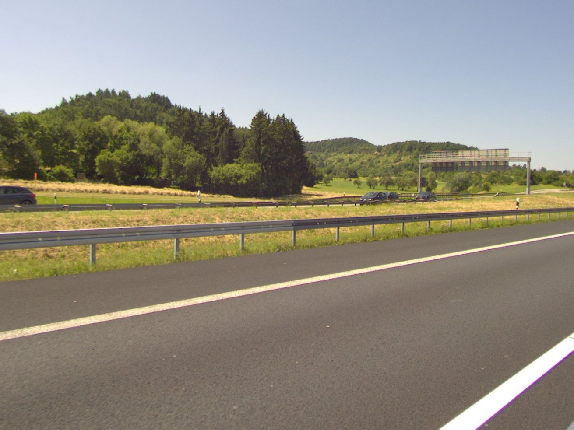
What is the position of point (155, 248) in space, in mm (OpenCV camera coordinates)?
(-3702, 912, 12011)

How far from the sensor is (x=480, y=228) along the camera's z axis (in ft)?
65.4

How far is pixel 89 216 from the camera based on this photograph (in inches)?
506

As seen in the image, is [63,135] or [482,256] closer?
[482,256]

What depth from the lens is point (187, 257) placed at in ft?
32.4

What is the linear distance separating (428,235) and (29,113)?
7157 centimetres

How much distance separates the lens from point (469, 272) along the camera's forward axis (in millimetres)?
8682

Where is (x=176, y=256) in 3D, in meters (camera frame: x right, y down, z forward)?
(-2.56, 0.94, 9.91)

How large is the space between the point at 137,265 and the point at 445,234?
12.2 metres

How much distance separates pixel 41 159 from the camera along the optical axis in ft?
225

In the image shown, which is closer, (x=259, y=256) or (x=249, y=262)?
(x=249, y=262)

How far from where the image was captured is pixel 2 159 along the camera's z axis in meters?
57.0

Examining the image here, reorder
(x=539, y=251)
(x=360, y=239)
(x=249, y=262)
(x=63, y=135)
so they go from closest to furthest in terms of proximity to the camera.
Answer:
(x=249, y=262), (x=539, y=251), (x=360, y=239), (x=63, y=135)

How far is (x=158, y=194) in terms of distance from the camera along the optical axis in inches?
2445

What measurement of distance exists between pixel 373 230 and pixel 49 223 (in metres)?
12.0

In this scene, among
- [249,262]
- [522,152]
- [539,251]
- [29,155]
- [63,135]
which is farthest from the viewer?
[522,152]

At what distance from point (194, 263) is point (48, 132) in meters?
73.6

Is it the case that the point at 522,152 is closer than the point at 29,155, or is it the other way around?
the point at 29,155

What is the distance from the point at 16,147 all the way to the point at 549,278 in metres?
67.5

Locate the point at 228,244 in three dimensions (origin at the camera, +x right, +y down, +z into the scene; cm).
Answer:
(-171, 84, 1260)

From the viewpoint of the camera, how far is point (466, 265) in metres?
9.44

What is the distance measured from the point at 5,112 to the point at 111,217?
61.8 metres

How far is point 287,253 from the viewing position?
10.9 meters
